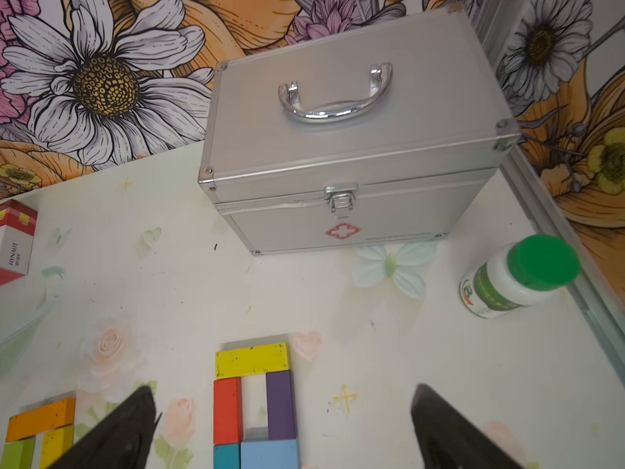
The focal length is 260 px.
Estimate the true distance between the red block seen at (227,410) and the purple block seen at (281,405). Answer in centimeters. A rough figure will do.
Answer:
6 centimetres
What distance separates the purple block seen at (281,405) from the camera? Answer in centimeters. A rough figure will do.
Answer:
28 centimetres
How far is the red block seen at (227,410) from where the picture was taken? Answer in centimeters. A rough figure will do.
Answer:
28 centimetres
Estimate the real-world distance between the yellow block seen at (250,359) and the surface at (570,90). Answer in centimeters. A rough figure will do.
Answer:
49 centimetres
